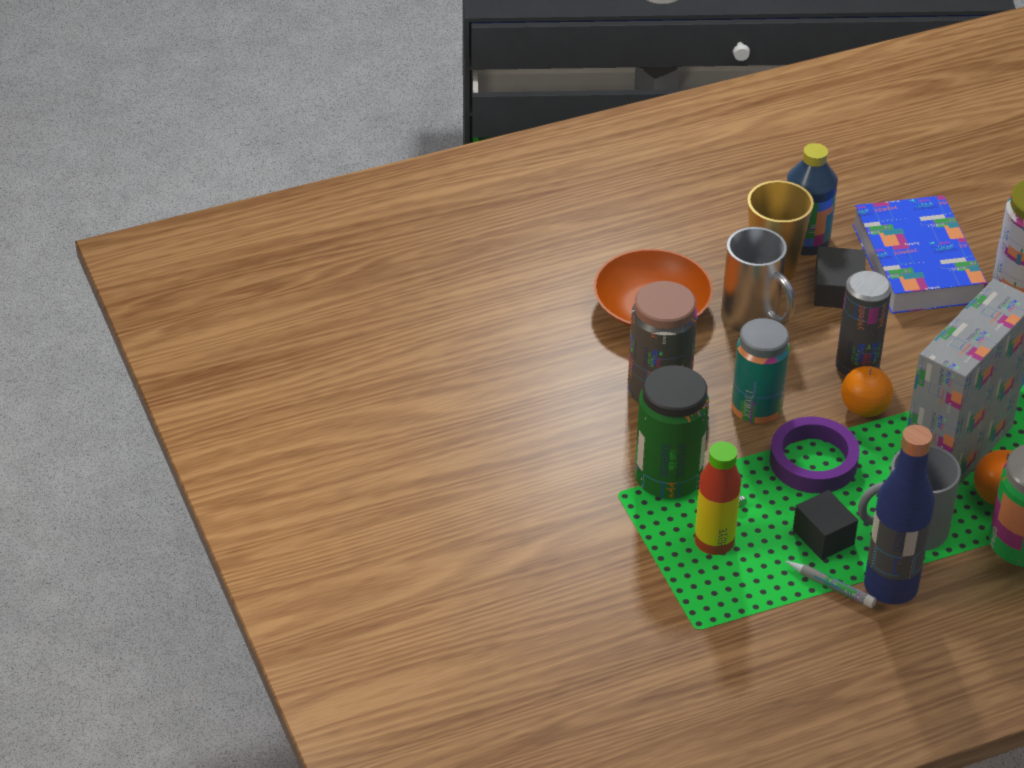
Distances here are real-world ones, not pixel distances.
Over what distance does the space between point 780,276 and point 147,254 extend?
0.798 metres

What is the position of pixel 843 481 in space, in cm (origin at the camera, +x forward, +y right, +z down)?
(277.6, 37.8, 11.1)

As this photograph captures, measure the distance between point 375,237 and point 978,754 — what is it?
1.041 meters

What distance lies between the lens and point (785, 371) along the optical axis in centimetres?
281.5

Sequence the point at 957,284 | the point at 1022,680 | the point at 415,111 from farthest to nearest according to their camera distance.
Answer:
1. the point at 415,111
2. the point at 957,284
3. the point at 1022,680

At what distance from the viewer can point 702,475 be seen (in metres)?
2.649

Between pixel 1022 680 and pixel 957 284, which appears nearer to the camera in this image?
pixel 1022 680

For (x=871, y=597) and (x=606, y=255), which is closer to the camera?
(x=871, y=597)

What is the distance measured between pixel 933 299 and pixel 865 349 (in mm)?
174

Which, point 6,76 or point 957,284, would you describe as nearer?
point 957,284

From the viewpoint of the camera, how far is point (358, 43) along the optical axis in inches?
186.04

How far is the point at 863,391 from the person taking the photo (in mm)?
2830

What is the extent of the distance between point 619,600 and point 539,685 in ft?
0.488

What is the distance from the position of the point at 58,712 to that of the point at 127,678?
4.43 inches

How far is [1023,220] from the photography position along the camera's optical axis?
2931 millimetres

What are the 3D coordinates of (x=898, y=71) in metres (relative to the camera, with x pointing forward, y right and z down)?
(3.365, 0.534, -0.432)

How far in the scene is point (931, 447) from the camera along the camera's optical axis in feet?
8.861

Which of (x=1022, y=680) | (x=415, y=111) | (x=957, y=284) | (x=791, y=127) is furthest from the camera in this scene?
(x=415, y=111)

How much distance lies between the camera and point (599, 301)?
2964 millimetres

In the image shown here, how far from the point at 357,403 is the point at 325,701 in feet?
1.475

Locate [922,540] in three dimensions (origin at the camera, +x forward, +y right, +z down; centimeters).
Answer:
(259.5, 43.8, 16.7)

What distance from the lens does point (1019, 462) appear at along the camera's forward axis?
2.640 m

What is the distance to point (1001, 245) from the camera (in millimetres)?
2985
